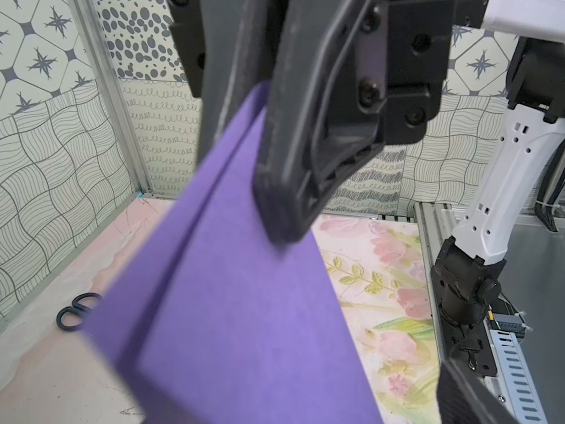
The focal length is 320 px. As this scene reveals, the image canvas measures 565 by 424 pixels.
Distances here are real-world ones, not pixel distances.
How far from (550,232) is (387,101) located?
30.57 inches

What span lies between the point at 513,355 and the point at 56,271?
85.7 centimetres

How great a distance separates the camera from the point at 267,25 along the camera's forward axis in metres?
0.09

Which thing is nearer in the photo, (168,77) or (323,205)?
(323,205)

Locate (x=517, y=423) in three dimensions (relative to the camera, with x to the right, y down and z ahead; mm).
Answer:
(51, 43, 66)

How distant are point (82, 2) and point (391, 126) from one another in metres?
0.84

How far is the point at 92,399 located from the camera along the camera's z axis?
505 mm

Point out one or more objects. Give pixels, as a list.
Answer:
- square paper (250,342)

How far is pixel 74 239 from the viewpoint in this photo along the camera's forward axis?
2.570 ft

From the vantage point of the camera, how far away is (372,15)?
0.09 meters

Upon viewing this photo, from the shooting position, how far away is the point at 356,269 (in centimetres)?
63.7

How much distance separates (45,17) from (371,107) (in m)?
0.81

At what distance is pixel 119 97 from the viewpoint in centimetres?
83.5

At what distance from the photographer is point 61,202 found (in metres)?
0.74

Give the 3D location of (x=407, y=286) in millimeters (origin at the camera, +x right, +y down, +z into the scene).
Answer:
(239, 131, 591)

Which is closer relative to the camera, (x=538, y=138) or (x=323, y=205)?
(x=323, y=205)

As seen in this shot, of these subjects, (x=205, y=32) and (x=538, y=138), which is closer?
(x=205, y=32)

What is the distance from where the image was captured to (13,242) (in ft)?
2.16
